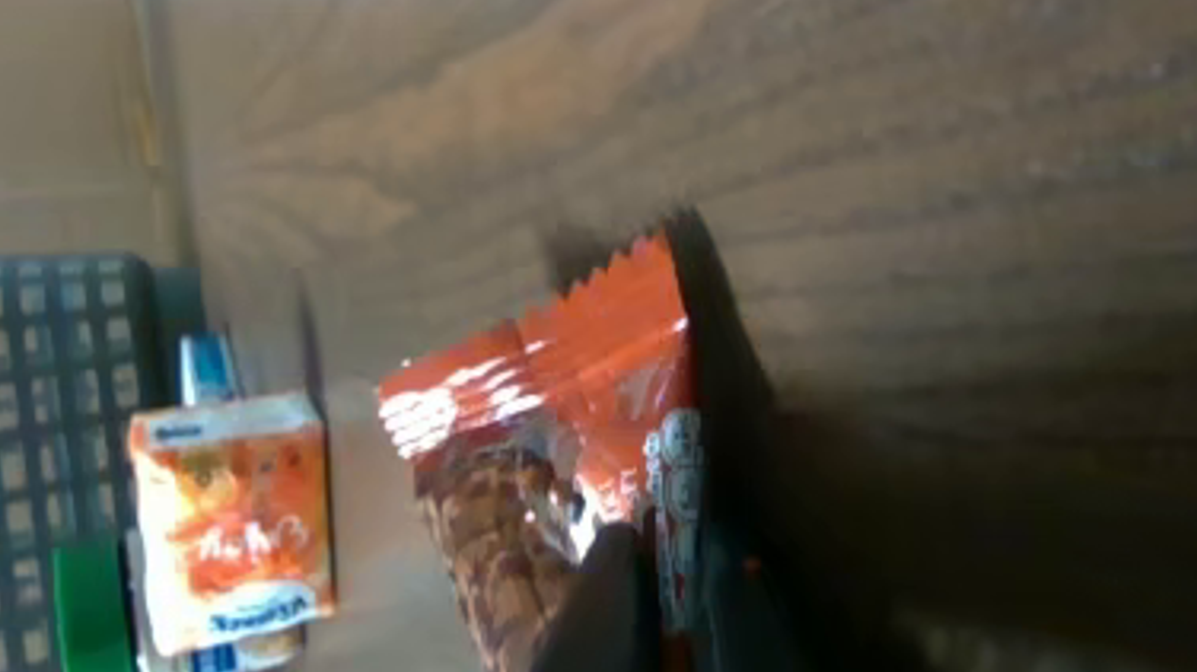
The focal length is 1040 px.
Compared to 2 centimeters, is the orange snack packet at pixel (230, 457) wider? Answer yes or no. Yes.
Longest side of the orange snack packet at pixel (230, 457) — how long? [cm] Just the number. 7.0
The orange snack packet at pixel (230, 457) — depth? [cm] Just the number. 29.3
